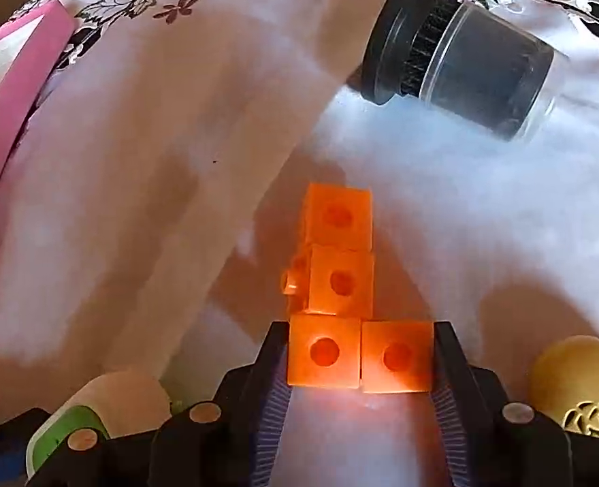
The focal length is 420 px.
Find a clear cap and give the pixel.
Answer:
[457, 65]

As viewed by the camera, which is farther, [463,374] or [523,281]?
[523,281]

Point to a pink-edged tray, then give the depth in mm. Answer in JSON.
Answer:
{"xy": [8, 128], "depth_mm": 199}

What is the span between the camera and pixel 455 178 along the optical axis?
143mm

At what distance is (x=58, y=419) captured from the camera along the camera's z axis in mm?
95

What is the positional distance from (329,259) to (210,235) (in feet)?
0.176

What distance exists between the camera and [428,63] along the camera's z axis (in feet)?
0.412

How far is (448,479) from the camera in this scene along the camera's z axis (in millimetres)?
104

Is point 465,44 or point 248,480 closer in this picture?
point 248,480

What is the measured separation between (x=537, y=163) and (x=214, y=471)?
146 millimetres

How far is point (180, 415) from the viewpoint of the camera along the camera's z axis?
8.0 cm

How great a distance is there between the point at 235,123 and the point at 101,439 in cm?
13.5

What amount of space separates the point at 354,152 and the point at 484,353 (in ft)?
0.283

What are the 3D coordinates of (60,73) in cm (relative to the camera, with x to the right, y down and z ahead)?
(-16.9, -11.2, 23.7)

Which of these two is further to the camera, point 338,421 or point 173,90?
point 173,90

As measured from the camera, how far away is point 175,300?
144mm

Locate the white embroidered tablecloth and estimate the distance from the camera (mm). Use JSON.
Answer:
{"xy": [573, 225], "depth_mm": 126}

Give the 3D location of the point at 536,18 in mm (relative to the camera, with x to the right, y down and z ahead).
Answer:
(119, -116, 167)

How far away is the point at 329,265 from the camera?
0.386 ft

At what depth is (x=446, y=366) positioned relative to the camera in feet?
0.308
